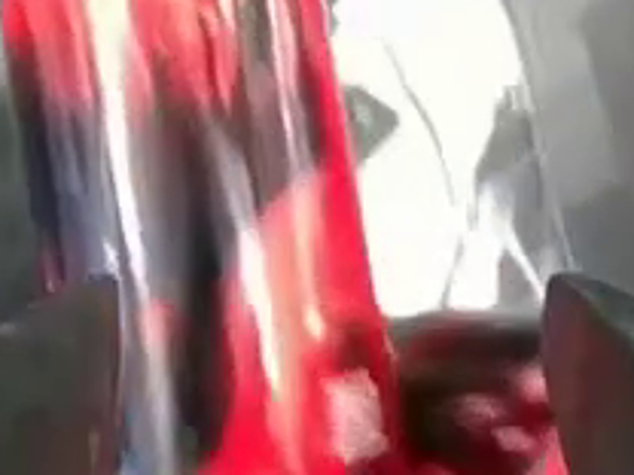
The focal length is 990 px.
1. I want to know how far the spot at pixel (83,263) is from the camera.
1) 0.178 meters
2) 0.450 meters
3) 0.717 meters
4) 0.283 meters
1
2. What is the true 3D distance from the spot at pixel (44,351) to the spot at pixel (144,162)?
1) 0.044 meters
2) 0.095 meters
2
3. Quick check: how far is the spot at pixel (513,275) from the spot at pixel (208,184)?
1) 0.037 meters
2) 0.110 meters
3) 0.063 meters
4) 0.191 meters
2
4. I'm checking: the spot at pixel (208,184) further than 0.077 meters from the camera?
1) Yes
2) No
1
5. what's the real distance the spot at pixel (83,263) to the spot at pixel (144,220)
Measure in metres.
0.014 meters.
